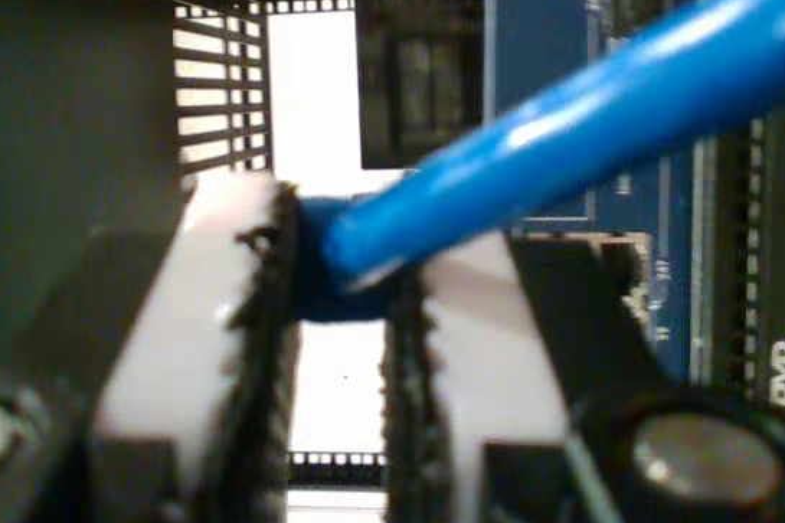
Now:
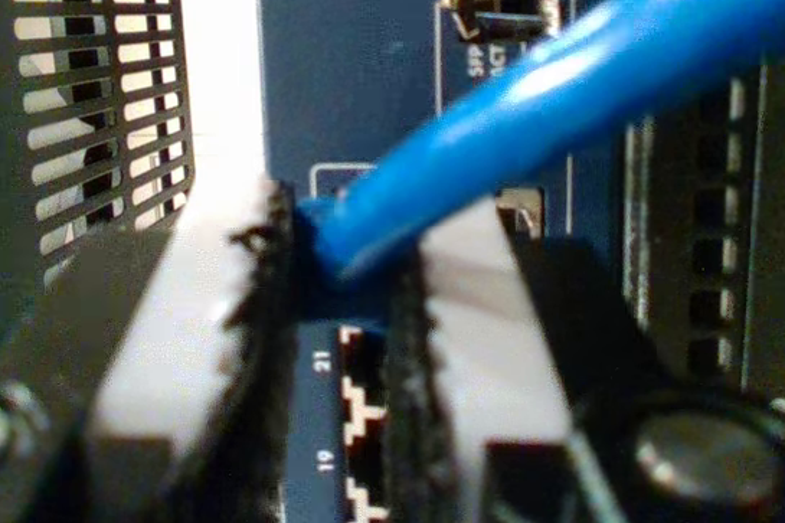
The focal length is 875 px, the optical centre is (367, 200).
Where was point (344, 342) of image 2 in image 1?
hidden
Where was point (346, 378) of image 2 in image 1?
hidden
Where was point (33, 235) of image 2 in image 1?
hidden
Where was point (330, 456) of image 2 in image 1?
hidden
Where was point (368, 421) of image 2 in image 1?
hidden
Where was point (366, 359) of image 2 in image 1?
hidden
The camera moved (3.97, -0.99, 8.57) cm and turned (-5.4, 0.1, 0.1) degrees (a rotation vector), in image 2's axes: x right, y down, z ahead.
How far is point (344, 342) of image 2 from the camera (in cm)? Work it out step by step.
Match in image 1: hidden, so can't triangulate
Depth by eye: about 11.3 cm
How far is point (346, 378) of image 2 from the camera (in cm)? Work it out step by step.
Match in image 1: hidden, so can't triangulate
Depth by eye: about 11.4 cm
